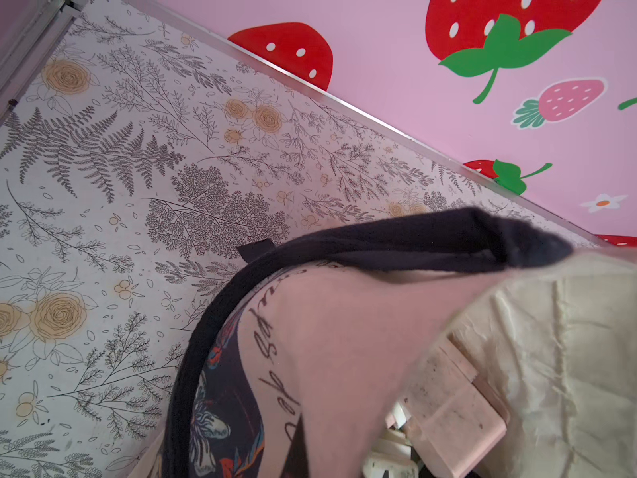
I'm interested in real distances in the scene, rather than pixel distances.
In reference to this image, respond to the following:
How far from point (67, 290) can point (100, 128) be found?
16.1 cm

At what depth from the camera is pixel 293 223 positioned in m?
0.338

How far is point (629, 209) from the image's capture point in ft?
1.626

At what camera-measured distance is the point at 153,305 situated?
0.271m

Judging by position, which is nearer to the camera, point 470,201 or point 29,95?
point 29,95

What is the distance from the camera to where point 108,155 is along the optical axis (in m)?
0.294

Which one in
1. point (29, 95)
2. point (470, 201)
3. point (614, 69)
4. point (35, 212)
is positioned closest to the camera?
point (35, 212)

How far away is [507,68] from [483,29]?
62mm

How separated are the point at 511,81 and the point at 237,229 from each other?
1.286ft

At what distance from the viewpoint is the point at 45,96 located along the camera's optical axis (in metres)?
0.290

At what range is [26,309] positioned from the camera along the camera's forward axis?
0.242 metres

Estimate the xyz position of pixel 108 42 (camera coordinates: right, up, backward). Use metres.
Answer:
(-0.244, 0.214, -0.326)

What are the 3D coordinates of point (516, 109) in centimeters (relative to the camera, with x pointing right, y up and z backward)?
(28.1, 17.2, -37.7)

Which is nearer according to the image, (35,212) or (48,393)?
(48,393)

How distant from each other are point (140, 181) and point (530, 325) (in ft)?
1.206

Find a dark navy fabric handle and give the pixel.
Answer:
(365, 244)

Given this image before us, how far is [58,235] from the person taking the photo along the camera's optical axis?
0.263 meters

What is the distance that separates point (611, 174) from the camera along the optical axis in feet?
1.444
